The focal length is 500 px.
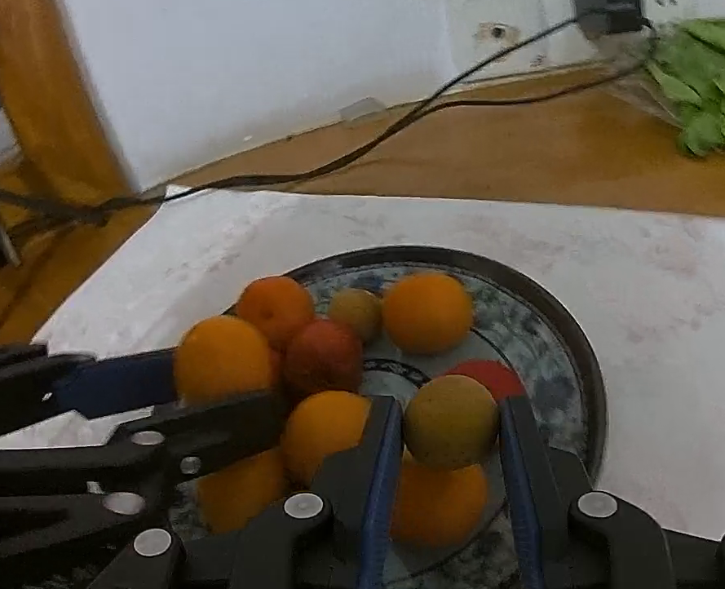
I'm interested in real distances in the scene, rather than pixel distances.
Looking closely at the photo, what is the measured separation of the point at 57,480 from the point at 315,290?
160 millimetres

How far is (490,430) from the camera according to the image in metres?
0.110

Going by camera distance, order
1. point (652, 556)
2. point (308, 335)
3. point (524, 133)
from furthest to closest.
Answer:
point (524, 133)
point (308, 335)
point (652, 556)

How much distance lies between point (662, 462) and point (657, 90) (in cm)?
28.0

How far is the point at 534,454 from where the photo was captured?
0.290ft

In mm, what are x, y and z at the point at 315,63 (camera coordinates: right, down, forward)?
(-48, -205, 416)

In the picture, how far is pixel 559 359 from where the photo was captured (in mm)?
170

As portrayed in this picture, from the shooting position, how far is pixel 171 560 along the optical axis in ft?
0.222

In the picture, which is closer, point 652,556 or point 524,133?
point 652,556

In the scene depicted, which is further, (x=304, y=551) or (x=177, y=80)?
(x=177, y=80)

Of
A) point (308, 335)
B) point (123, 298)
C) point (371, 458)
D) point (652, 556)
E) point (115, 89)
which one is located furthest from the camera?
point (115, 89)

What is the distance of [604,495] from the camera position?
7.3 centimetres

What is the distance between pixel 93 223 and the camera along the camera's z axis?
43.8 centimetres

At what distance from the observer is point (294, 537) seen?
0.073 metres

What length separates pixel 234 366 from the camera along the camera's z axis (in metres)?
0.154

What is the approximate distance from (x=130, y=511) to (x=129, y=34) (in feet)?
1.406

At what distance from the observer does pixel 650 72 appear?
294 mm

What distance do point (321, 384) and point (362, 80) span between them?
0.338m

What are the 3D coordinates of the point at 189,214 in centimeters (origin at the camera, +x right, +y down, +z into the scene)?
(-13.7, -6.1, 37.5)

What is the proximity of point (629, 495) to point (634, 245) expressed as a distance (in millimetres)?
132

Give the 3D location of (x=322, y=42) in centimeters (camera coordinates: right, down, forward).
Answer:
(-4.2, -22.1, 40.5)

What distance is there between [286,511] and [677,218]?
0.247m

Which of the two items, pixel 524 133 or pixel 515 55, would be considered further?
pixel 515 55
